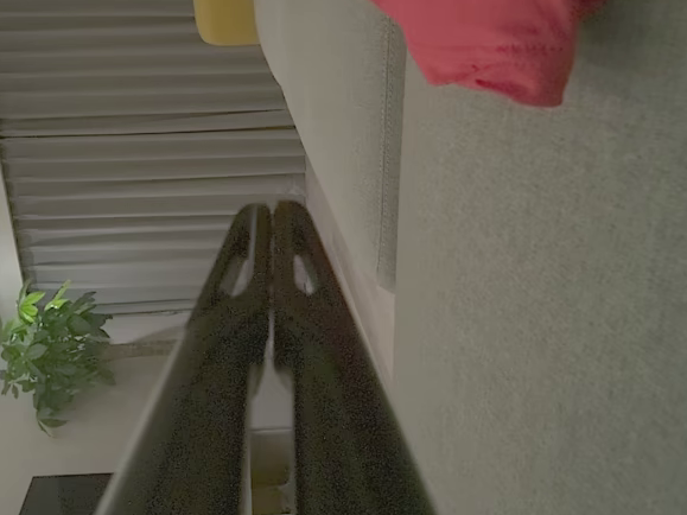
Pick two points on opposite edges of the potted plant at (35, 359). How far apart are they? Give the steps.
Real size ≈ 66.5 cm
Opposite edges: (2, 387), (95, 312)
Size in the image = √((95 - 2)² + (387 - 312)²) = 119 px
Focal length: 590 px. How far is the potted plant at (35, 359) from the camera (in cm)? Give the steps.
Distance = focal length × real size / size in the image = 590 × 66.5 / 119 = 329.7 cm
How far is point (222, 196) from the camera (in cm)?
399.0
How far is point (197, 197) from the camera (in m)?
3.99
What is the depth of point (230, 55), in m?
3.67
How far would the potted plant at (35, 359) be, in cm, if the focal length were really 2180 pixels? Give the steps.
Distance = focal length × real size / size in the image = 2180 × 66.5 / 119 = 1218.2 cm
